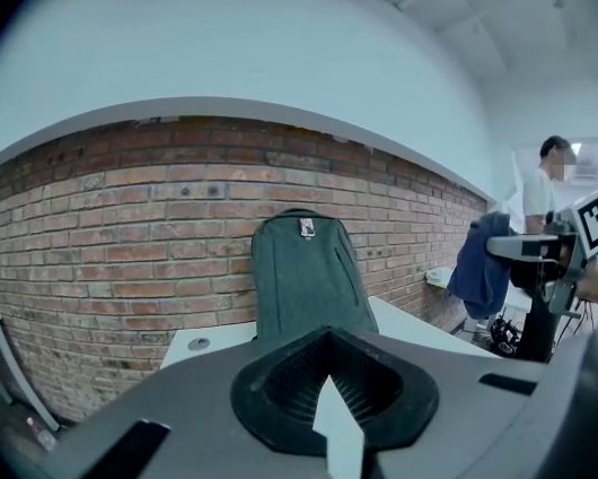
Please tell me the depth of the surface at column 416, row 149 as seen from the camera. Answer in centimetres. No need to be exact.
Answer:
57 centimetres.
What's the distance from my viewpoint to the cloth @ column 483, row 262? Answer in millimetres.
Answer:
149 millimetres.
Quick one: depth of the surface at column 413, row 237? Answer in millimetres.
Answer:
781 millimetres.
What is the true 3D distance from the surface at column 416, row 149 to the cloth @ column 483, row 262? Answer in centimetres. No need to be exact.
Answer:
64 centimetres.
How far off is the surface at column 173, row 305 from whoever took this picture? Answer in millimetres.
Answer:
472 millimetres.
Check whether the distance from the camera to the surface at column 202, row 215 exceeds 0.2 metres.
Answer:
Yes.
